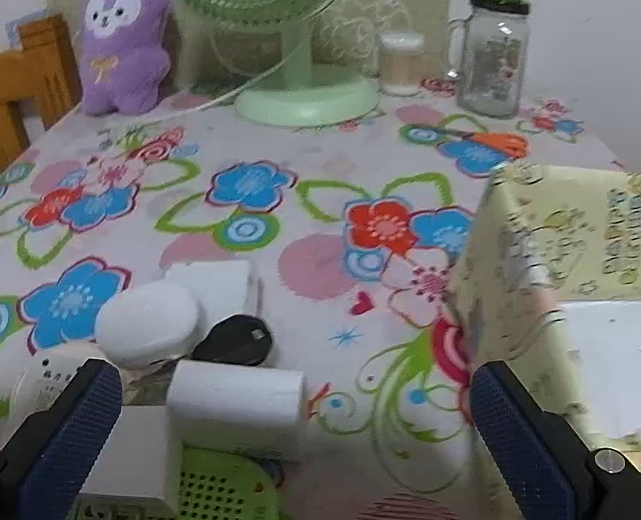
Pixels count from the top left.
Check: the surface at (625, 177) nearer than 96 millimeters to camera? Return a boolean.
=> False
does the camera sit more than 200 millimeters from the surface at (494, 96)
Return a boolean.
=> True
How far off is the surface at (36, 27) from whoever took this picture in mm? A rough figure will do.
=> 497 millimeters.
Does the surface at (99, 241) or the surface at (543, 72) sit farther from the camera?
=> The surface at (543, 72).
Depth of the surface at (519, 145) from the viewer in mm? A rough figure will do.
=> 429 millimeters.
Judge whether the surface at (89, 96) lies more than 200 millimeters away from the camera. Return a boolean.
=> True
